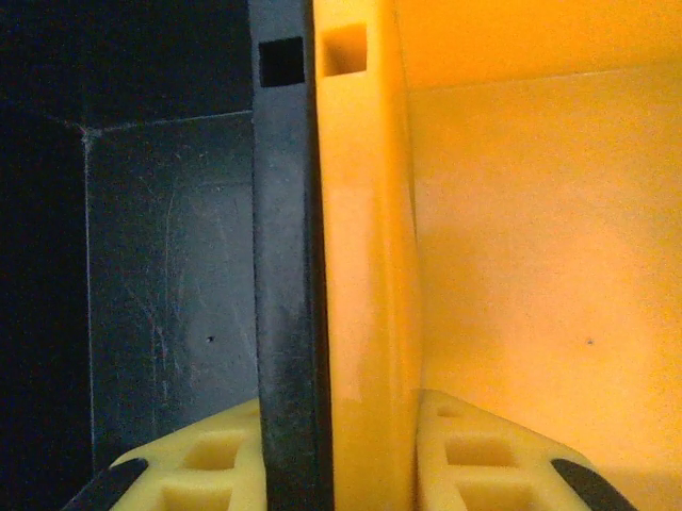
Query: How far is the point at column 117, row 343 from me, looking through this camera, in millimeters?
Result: 153 mm.
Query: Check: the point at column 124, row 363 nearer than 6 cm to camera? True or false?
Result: False.
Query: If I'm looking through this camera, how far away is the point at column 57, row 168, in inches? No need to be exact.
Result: 6 in.
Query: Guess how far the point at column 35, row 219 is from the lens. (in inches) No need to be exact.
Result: 6 in.
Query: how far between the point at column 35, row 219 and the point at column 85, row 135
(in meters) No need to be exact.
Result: 0.04 m.
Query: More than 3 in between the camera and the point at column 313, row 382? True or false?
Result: False.
